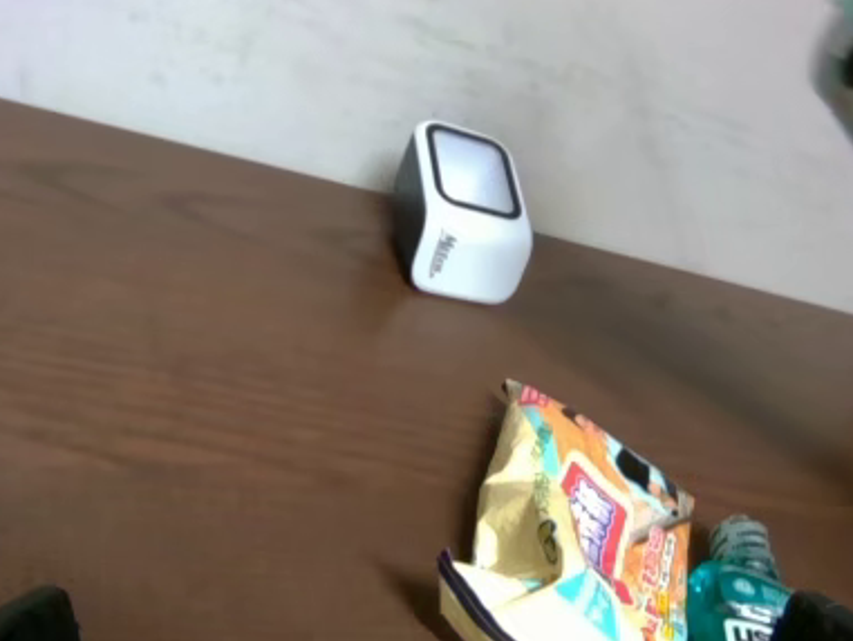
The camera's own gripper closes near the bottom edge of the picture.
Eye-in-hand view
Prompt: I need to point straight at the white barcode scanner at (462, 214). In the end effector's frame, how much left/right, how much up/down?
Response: In the gripper's own frame, pointing the fingers straight at the white barcode scanner at (462, 214) calls for a shift of 1.2 inches right and 2.0 inches down.

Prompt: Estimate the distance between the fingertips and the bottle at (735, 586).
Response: The gap between the jaw tips and the bottle at (735, 586) is about 12.3 inches.

